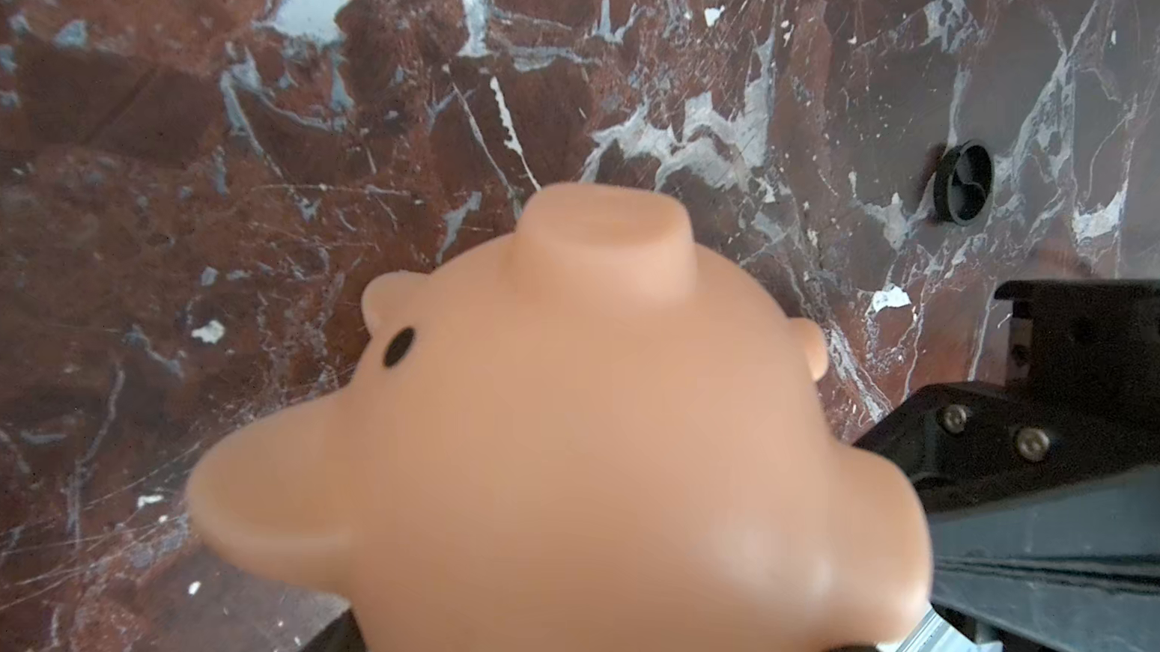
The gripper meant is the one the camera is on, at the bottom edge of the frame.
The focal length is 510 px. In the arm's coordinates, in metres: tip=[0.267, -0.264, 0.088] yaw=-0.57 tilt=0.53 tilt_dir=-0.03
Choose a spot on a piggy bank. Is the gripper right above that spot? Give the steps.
Piggy bank: at (591, 519)
Spot straight below the gripper: (587, 642)
Offset right in the picture ~ -0.008 m
Offset up in the picture ~ 0.035 m
Picture right, in the arm's axes = (cos(yaw), sin(yaw)) = (cos(-0.57), sin(-0.57)) = (0.842, -0.540)
Picture up, in the arm's axes = (-sin(yaw), cos(yaw)) = (0.540, 0.842)
Move = offset right * picture right + offset up * picture up = -0.008 * (0.842, -0.540) + 0.035 * (0.540, 0.842) = (0.012, 0.034) m
New position = tip + move = (0.267, -0.264) + (0.012, 0.034) = (0.279, -0.230) m
Distance to move = sqrt(0.012**2 + 0.034**2) = 0.036 m
Lined up (within 0.02 m)? 0.036 >= 0.02, so no
